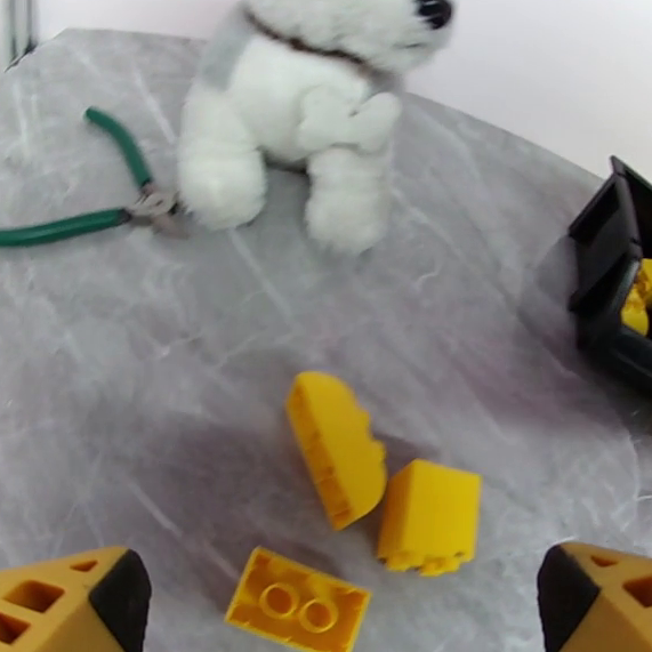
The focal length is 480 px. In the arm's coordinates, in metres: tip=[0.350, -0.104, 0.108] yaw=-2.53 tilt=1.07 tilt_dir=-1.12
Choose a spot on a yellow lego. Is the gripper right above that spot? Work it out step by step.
Yellow lego: at (288, 603)
Spot straight below the gripper: (286, 591)
Gap right in the picture ~ 0.001 m
Gap up in the picture ~ -0.006 m
Picture right, in the arm's axes = (cos(yaw), sin(yaw)) = (cos(-2.53), sin(-2.53)) = (-0.819, -0.574)
Picture up, in the arm's axes = (-sin(yaw), cos(yaw)) = (0.574, -0.819)
Move = gap right * picture right + gap up * picture up = 0.001 * (-0.819, -0.574) + (-0.006) * (0.574, -0.819) = (-0.004, 0.004) m
Goal = tip + move = (0.350, -0.104) + (-0.004, 0.004) = (0.346, -0.100) m
Distance to move = sqrt((-0.004)**2 + 0.004**2) = 0.006 m
Lined up (within 0.02 m)? 0.006 < 0.02, so yes
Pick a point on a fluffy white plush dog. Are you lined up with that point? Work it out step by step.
Fluffy white plush dog: at (295, 87)
Spot straight below the gripper: (286, 591)
Gap right in the picture ~ -0.024 m
Gap up in the picture ~ 0.203 m
Picture right, in the arm's axes = (cos(yaw), sin(yaw)) = (cos(-2.53), sin(-2.53)) = (-0.819, -0.574)
Picture up, in the arm's axes = (-sin(yaw), cos(yaw)) = (0.574, -0.819)
Move = gap right * picture right + gap up * picture up = -0.024 * (-0.819, -0.574) + 0.203 * (0.574, -0.819) = (0.136, -0.152) m
Goal = tip + move = (0.350, -0.104) + (0.136, -0.152) = (0.486, -0.256) m
Distance to move = sqrt(0.136**2 + (-0.152)**2) = 0.204 m
Lined up (within 0.02 m)? 0.204 >= 0.02, so no
